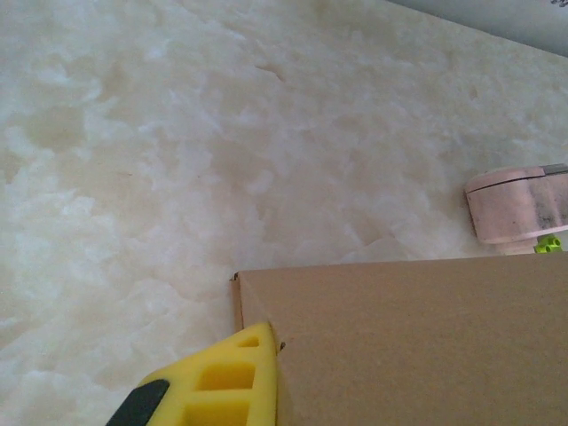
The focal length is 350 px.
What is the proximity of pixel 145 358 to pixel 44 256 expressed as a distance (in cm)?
9.7

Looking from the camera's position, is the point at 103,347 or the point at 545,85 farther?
the point at 545,85

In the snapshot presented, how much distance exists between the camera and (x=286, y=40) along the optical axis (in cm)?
32.0

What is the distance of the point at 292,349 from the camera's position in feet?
0.250

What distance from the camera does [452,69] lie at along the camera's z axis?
0.373 meters

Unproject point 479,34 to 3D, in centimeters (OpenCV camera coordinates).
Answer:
(23.2, -20.9, 39.7)

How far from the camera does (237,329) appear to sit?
0.256 m

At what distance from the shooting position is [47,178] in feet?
0.796

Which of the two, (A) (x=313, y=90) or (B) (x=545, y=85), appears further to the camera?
(B) (x=545, y=85)

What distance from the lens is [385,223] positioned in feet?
1.024

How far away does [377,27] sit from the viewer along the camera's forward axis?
0.355 meters

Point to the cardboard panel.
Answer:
(426, 346)

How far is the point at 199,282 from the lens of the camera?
258mm

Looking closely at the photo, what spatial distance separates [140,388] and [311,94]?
0.974ft

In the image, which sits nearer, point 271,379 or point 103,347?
point 271,379

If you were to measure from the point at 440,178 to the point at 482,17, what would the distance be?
22.4cm

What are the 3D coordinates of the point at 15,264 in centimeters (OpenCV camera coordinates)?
(-17.3, 3.2, 22.7)
